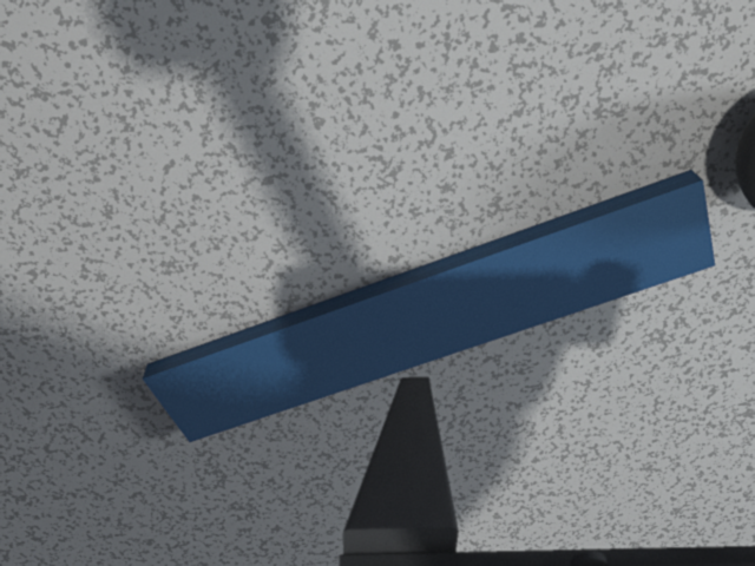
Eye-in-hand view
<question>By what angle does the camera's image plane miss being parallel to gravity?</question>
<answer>58°</answer>
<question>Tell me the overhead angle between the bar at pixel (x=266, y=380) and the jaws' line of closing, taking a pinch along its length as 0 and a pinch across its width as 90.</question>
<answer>21°</answer>
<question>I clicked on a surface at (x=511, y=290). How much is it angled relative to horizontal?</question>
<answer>0°</answer>
